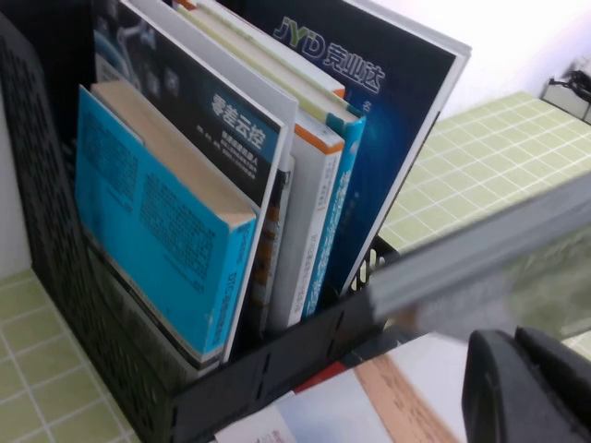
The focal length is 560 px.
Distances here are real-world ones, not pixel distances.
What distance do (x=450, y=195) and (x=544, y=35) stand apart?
423 millimetres

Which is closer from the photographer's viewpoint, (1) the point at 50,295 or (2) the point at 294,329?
(2) the point at 294,329

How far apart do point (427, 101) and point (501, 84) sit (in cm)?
71.1

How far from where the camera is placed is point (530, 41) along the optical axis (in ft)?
3.26

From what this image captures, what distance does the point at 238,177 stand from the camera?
0.34 meters

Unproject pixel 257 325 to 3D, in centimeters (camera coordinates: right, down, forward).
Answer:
(-3.3, 7.9, 45.0)

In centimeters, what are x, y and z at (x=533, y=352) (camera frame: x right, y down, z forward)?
(4.2, 2.3, 10.1)

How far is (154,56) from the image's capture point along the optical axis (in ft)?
1.22

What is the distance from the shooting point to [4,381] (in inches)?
19.90

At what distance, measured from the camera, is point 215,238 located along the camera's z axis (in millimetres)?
329

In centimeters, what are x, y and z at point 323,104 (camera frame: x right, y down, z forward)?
(1.6, -7.6, 35.0)

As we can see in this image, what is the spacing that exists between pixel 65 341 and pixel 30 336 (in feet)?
0.11

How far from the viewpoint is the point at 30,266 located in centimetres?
61.3

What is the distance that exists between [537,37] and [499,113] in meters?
0.14

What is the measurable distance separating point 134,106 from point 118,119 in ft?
0.05

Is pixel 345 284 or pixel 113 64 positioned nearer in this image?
pixel 113 64

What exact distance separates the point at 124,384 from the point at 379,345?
9.80 inches

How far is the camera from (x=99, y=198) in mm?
428

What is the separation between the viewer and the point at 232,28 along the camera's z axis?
41.1 centimetres

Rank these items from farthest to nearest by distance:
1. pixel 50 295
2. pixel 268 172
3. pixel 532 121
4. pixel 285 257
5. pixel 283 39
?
pixel 532 121 → pixel 50 295 → pixel 283 39 → pixel 285 257 → pixel 268 172

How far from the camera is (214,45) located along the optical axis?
1.134 ft

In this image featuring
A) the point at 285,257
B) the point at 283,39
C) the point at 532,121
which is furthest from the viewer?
the point at 532,121

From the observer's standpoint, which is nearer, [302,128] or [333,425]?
[302,128]
